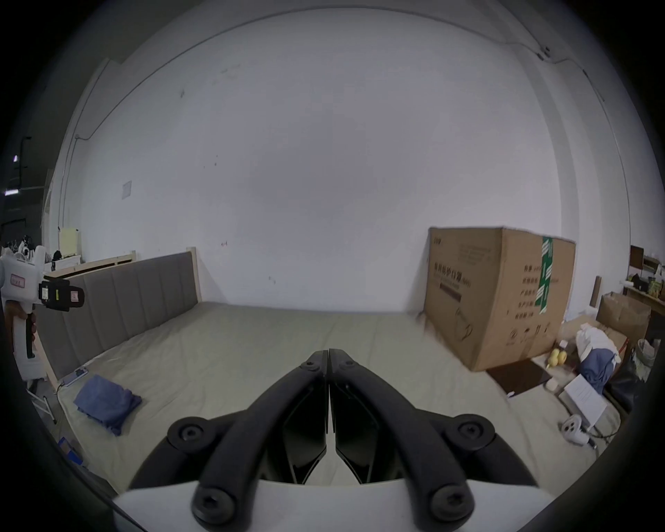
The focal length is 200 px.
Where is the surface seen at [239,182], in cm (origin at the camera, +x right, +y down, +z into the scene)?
(-57.8, -51.9, 106.1)

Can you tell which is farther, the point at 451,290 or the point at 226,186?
the point at 226,186

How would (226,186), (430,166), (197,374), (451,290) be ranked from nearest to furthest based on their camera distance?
1. (197,374)
2. (451,290)
3. (430,166)
4. (226,186)

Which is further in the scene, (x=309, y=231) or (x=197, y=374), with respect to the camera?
(x=309, y=231)

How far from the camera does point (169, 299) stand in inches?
34.94

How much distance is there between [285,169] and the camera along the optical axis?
103.1 centimetres

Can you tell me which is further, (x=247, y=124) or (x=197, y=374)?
(x=247, y=124)

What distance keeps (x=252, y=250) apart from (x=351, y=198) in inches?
25.94

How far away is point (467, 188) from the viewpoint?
960mm

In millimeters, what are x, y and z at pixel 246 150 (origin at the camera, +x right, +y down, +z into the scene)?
(-540, -731, 1020)

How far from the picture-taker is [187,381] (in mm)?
452

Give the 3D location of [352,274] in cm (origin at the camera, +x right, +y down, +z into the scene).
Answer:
(11.0, 4.6, 111.0)

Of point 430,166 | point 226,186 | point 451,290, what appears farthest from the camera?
point 226,186

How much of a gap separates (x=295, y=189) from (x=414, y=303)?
38.05 inches

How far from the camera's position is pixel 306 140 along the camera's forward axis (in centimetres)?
99.2

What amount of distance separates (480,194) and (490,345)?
3.093 feet

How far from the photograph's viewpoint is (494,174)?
3.003 ft

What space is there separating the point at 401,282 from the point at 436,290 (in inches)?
8.57

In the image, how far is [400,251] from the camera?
3.504 feet

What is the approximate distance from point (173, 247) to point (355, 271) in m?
1.33

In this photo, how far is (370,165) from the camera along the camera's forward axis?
993 millimetres

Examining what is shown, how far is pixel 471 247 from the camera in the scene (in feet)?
2.02

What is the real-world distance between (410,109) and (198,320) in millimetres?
1761
